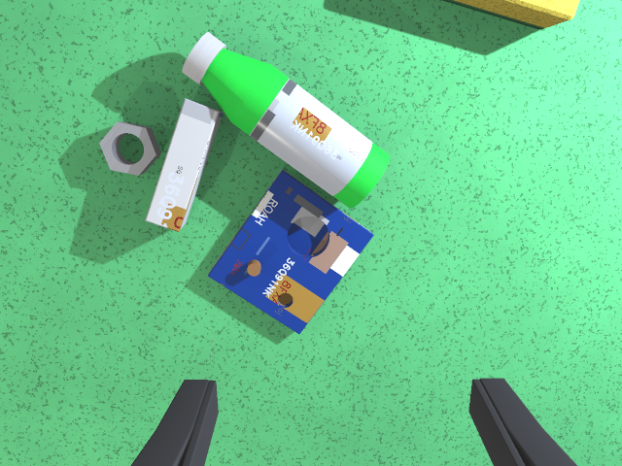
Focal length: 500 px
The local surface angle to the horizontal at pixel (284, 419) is 0 degrees.
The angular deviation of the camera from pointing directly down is 13 degrees.
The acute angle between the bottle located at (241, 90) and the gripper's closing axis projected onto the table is 37 degrees.
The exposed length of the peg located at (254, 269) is 1.0 cm.
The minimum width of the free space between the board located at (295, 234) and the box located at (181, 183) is 3.4 cm.
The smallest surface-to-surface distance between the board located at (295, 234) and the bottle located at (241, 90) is 0.9 cm.
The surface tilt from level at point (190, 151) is 0 degrees.
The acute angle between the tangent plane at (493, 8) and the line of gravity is 0 degrees.
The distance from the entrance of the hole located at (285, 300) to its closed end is 0.7 cm.
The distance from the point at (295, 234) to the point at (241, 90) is 11.3 cm.
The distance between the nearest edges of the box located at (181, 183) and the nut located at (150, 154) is 0.9 cm.
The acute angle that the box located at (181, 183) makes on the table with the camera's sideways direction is 69 degrees.
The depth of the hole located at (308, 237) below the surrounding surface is 0.9 cm.
